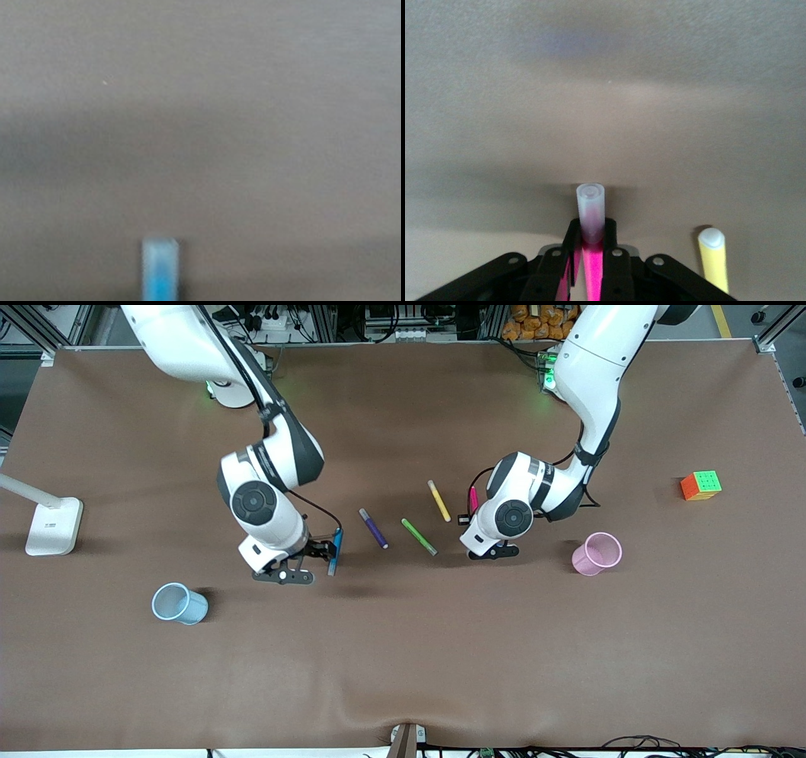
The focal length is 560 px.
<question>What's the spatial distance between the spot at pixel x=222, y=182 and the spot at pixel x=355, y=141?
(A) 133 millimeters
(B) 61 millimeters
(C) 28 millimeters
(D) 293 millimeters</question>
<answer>(B) 61 millimeters</answer>
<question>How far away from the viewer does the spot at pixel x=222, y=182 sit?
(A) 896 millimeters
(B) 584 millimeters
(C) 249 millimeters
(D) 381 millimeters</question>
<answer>(C) 249 millimeters</answer>
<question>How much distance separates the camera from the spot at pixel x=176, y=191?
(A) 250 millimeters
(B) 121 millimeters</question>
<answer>(A) 250 millimeters</answer>
